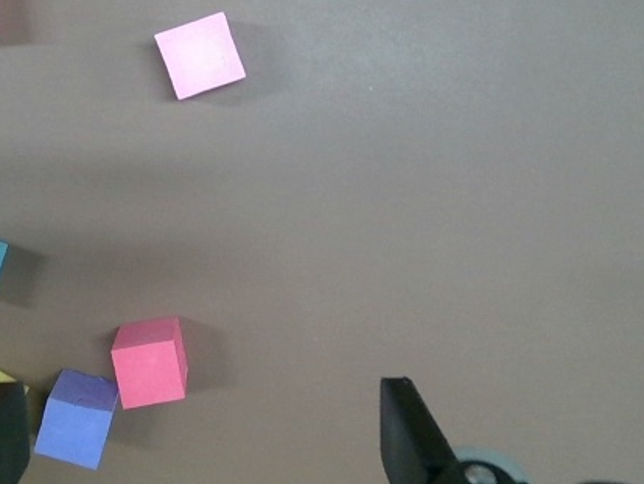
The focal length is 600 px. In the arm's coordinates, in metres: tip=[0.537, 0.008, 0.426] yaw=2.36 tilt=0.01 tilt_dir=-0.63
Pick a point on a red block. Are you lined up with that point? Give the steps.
Red block: pixel (150, 352)
Where the gripper would land: (234, 176)
Offset right in the image ≈ -0.078 m
Offset up in the image ≈ -0.154 m
Image right, in the arm's axes = (cos(yaw), sin(yaw)) = (cos(2.36), sin(2.36)) = (-0.710, 0.704)
Image up, in the arm's axes = (-sin(yaw), cos(yaw)) = (-0.704, -0.710)
Move = offset right · image right + offset up · image up = -0.078 · (-0.710, 0.704) + (-0.154) · (-0.704, -0.710) = (0.164, 0.054) m
New position = tip + move = (0.537, 0.008) + (0.164, 0.054) = (0.701, 0.062) m
Distance to move = √(0.164² + 0.054²) = 0.173 m
Lined up (within 0.02 m)? 0.173 ≥ 0.02, so no
